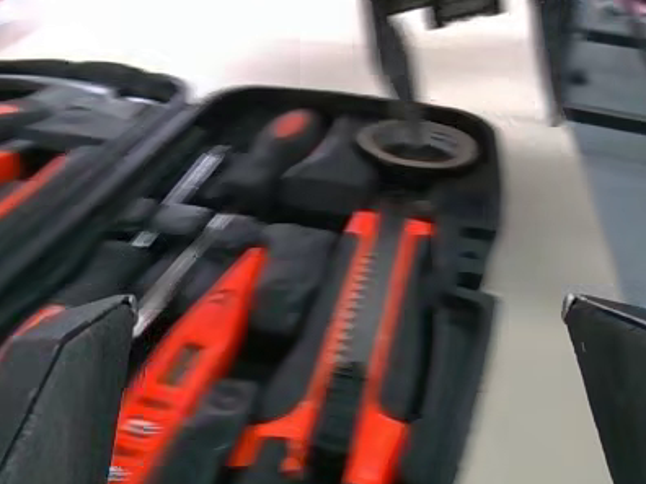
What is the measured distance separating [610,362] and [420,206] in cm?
16.2

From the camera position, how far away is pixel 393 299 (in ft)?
0.650

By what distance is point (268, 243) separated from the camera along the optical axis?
22.2 cm

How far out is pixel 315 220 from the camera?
0.818 feet

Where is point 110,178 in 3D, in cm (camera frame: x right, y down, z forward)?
(-7.9, -2.3, 23.7)

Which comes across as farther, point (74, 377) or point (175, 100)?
point (175, 100)

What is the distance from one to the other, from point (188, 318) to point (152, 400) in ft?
0.104

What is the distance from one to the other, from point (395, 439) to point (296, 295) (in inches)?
2.41

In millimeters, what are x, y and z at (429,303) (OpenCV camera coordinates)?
(33, 19, 199)

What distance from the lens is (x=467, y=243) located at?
216mm

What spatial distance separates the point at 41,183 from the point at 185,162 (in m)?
0.057

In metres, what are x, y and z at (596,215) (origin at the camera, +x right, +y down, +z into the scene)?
(0.118, -0.011, 0.283)

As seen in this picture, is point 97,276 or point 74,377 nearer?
point 74,377

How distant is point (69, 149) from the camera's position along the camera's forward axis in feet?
0.868

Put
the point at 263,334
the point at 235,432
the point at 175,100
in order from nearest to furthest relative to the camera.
the point at 235,432 → the point at 263,334 → the point at 175,100

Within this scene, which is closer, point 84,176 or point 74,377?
point 74,377

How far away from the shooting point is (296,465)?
151 millimetres

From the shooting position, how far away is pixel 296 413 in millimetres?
163

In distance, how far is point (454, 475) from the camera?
14.6 centimetres

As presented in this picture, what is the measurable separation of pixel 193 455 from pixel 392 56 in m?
0.192

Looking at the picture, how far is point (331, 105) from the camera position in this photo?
1.021 feet

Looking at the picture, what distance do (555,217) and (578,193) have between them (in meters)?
0.028

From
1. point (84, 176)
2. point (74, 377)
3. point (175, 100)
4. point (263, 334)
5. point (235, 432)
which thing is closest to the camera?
point (74, 377)
